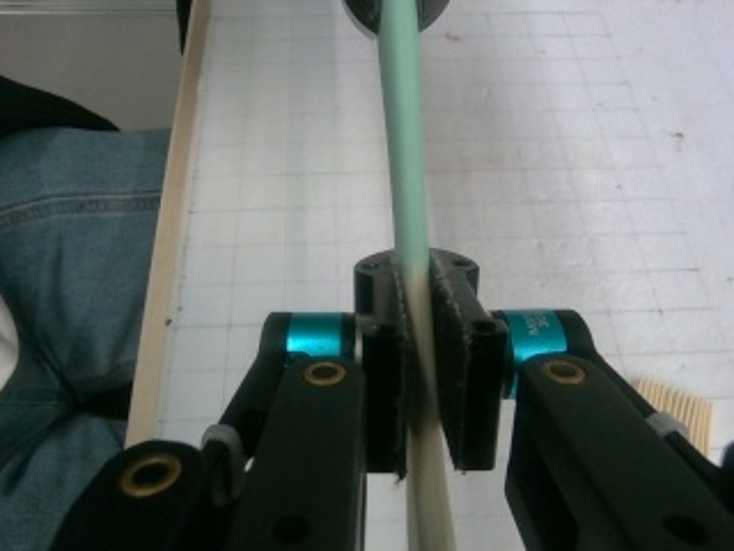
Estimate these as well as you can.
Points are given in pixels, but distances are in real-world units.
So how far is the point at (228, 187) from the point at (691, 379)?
Around 22.5 centimetres.
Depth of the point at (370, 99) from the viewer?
About 27.2 centimetres from the camera.
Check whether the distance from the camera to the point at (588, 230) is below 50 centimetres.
Yep
